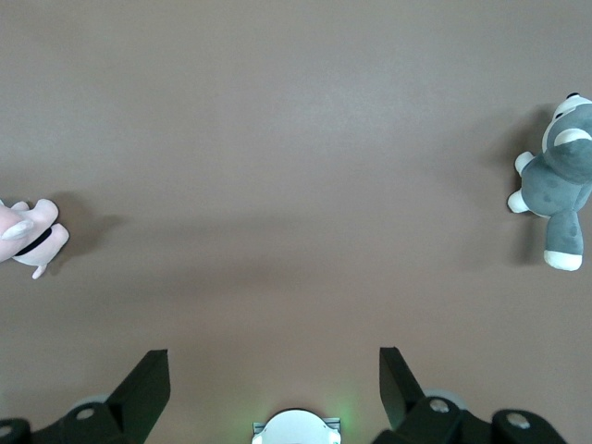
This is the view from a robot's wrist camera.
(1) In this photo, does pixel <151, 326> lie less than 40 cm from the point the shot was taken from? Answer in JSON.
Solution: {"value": false}
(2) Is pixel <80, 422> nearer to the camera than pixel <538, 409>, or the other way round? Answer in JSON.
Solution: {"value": "pixel <80, 422>"}
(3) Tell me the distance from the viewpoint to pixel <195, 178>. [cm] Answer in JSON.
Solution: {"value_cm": 66.9}
